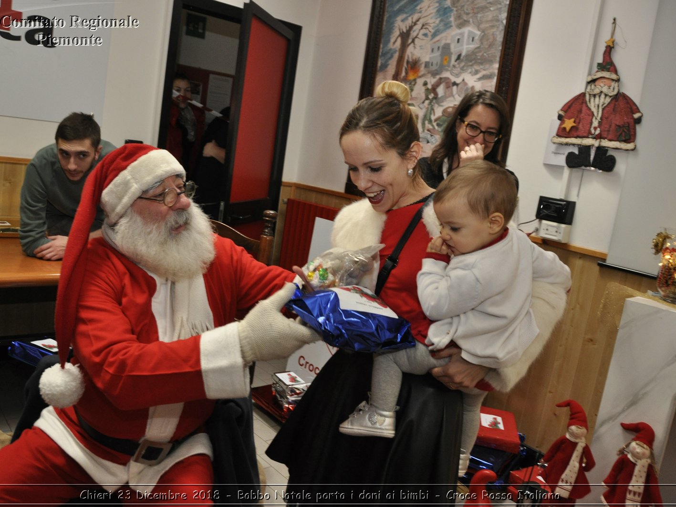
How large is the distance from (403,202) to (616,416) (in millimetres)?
1290

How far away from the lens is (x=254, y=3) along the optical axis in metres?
3.91

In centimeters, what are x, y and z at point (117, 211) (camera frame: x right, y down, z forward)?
(-67, -13, 162)

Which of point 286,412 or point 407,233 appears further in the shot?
point 286,412

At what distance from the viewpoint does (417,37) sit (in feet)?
13.8

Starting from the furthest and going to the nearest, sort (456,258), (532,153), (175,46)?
(175,46), (532,153), (456,258)

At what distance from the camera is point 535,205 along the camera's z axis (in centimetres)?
336

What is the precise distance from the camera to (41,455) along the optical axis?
5.18 ft

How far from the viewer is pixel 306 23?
198 inches

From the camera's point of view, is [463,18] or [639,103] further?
[463,18]

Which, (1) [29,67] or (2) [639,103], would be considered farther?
(1) [29,67]

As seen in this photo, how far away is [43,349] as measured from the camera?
2567mm

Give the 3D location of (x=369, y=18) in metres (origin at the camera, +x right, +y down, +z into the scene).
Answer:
(0.26, -2.00, 4.64)

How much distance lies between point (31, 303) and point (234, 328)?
2.88m

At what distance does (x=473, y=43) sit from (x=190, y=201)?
279 cm

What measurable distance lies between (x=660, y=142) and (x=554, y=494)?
1531 millimetres

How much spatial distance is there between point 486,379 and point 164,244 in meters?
1.01

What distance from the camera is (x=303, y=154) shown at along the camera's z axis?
206 inches

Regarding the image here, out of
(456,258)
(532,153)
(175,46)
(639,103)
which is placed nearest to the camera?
(456,258)

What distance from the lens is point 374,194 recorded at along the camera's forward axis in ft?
5.18

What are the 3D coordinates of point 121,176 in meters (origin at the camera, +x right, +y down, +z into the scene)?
(-0.65, -0.23, 1.61)

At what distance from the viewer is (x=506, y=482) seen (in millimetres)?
2801

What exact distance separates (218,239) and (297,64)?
361 cm
